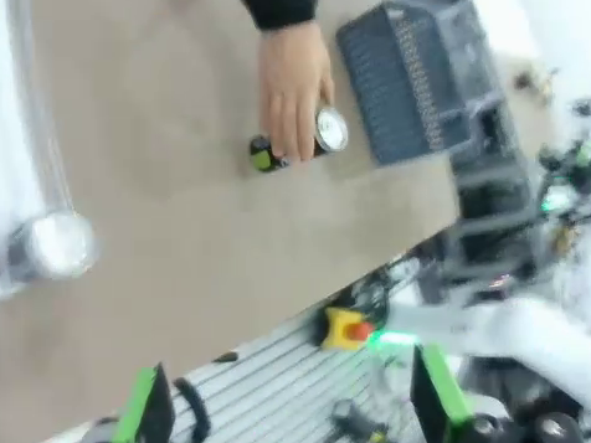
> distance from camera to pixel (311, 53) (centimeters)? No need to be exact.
About 49 cm.
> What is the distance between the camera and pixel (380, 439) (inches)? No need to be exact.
About 37 in.
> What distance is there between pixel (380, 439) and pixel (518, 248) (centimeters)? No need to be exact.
About 215 cm.
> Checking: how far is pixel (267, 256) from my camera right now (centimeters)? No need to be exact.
About 63 cm.
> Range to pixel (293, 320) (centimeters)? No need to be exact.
About 84 cm.
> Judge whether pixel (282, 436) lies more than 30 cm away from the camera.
Yes.
